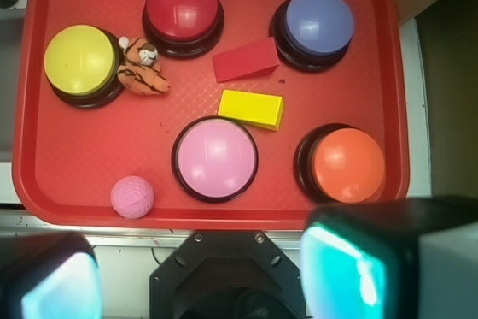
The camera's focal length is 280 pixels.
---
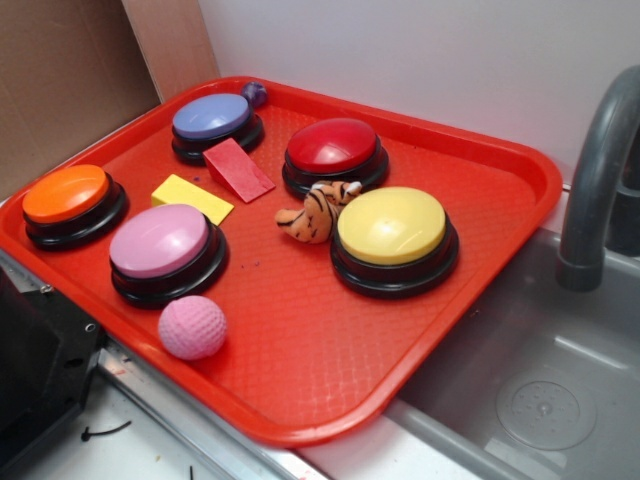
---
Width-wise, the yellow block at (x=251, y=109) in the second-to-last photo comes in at 32 mm.
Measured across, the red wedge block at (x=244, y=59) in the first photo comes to 33 mm.
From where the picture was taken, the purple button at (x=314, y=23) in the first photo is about 272 mm away.
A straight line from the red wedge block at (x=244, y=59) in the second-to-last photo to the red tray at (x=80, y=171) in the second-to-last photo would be 208 mm long.
